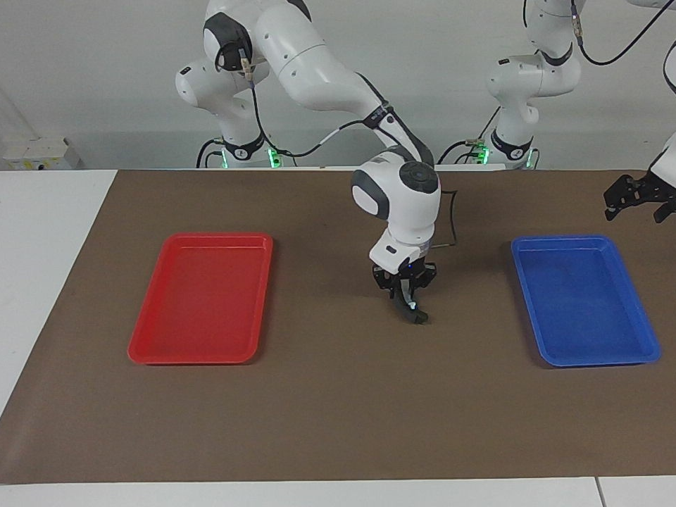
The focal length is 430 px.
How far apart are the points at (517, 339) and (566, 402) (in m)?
0.15
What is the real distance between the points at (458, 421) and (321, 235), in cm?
54.7
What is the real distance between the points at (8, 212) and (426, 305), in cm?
110.0
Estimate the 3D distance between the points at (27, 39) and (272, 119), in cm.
86.1
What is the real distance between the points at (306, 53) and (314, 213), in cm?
47.0
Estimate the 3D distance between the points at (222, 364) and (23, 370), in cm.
40.2
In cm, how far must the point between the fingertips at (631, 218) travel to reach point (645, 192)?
9.3
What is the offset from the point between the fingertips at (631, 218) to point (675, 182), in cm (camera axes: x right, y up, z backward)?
-5.0, 3.5, 19.2
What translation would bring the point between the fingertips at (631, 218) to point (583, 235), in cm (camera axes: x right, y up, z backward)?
4.7, -1.9, -28.8
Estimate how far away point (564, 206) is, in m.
1.17
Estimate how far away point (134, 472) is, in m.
0.78
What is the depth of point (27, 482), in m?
0.76
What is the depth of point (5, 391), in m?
0.86
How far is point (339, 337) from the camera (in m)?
0.94
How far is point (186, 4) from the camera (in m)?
1.44
